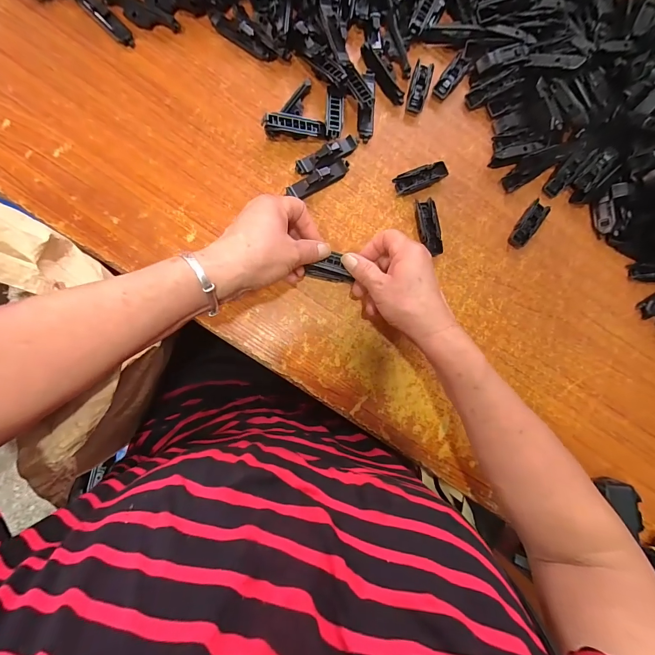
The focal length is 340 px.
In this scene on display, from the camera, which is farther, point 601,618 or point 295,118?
point 295,118

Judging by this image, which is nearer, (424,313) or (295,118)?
(424,313)

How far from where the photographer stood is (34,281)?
225 millimetres

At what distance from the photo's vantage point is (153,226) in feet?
1.18

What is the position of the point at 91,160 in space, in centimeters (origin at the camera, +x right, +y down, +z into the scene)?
(-25.0, -17.6, 35.5)

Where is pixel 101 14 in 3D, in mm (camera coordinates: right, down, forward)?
(-240, -331, 355)

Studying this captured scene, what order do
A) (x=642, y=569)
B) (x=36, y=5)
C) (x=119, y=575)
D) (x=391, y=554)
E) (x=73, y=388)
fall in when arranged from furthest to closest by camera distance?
(x=36, y=5)
(x=642, y=569)
(x=73, y=388)
(x=391, y=554)
(x=119, y=575)

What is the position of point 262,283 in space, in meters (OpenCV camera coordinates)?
(-0.054, -0.037, 0.281)

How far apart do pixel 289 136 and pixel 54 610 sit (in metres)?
0.42

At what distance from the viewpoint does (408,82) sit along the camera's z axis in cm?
40.5

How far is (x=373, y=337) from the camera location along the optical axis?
384 millimetres

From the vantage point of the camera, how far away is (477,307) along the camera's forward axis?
401mm

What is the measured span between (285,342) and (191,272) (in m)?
0.15

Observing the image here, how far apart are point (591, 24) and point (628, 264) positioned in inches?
12.23

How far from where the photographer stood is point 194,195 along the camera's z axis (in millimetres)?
369

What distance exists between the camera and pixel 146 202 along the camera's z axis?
0.36 m

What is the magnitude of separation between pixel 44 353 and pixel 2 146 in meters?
0.30

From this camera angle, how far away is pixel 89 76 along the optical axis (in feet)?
1.18

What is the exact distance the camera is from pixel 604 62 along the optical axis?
0.40 m

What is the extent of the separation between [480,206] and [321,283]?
22.2 centimetres

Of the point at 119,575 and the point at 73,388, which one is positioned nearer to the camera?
the point at 119,575

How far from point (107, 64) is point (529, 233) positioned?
0.51m

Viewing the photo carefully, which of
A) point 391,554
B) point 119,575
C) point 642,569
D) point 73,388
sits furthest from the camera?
point 642,569
